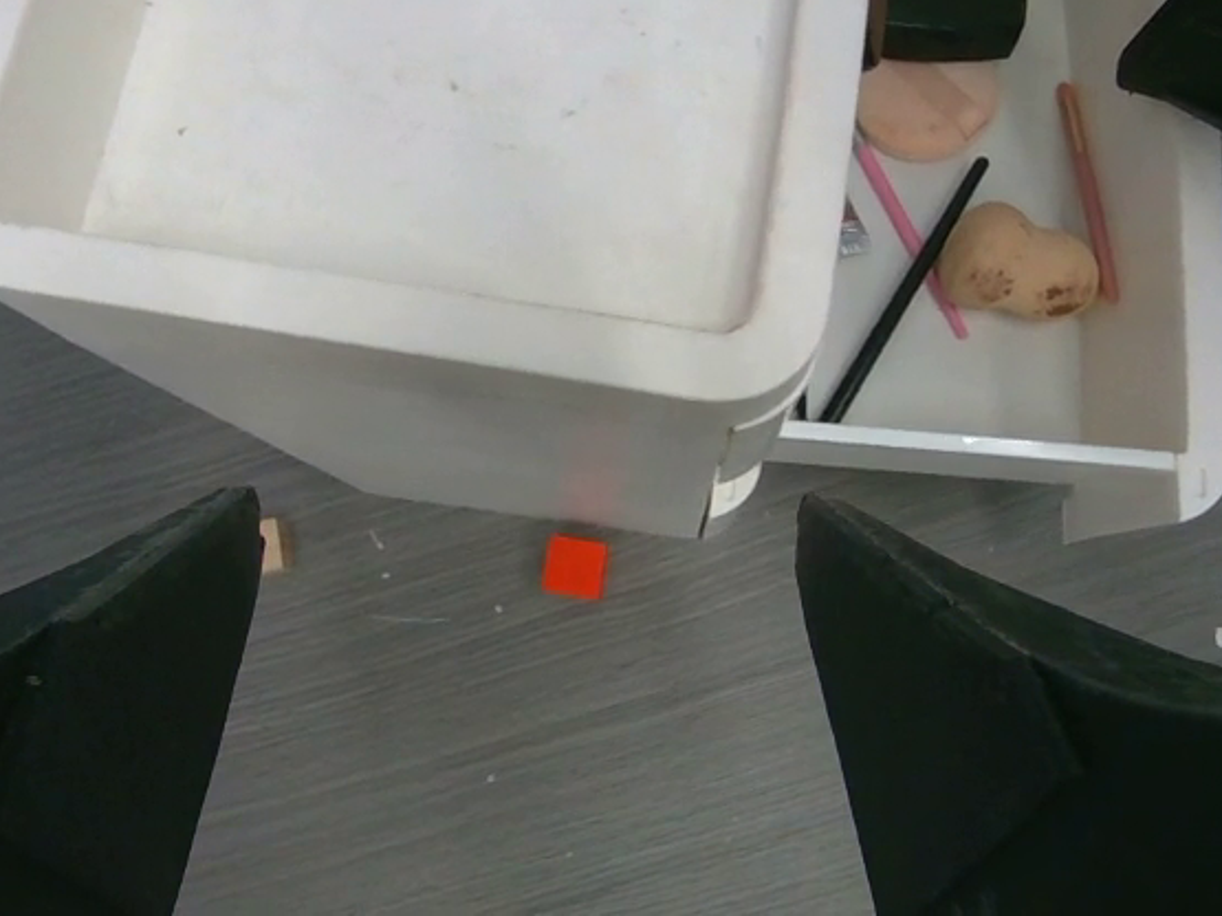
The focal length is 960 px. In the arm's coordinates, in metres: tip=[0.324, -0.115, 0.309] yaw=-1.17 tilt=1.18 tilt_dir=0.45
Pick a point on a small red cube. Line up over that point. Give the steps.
Small red cube: pixel (577, 553)
Going straight down, the gripper lands at: (613, 630)
Gap right in the image ≈ -0.013 m
Gap up in the image ≈ 0.031 m
Image right, in the arm's axes = (cos(yaw), sin(yaw)) = (cos(-1.17), sin(-1.17)) = (0.390, -0.921)
Image up, in the arm's axes = (-sin(yaw), cos(yaw)) = (0.921, 0.390)
Move = gap right × image right + gap up × image up = -0.013 × (0.390, -0.921) + 0.031 × (0.921, 0.390) = (0.023, 0.024) m
Goal = tip + move = (0.324, -0.115) + (0.023, 0.024) = (0.347, -0.091) m
Distance to move = √(0.023² + 0.024²) = 0.033 m
Lined up already (within 0.02 m)? 0.033 ≥ 0.02, so no
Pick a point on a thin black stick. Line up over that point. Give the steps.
Thin black stick: pixel (848, 386)
Going straight down, the gripper lands at: (613, 630)
Gap right in the image ≈ 0.094 m
Gap up in the image ≈ 0.082 m
Image right, in the arm's axes = (cos(yaw), sin(yaw)) = (cos(-1.17), sin(-1.17)) = (0.390, -0.921)
Image up, in the arm's axes = (-sin(yaw), cos(yaw)) = (0.921, 0.390)
Move = gap right × image right + gap up × image up = 0.094 × (0.390, -0.921) + 0.082 × (0.921, 0.390) = (0.112, -0.055) m
Goal = tip + move = (0.324, -0.115) + (0.112, -0.055) = (0.436, -0.170) m
Distance to move = √(0.112² + (-0.055)²) = 0.125 m
Lined up already (within 0.02 m)? 0.125 ≥ 0.02, so no
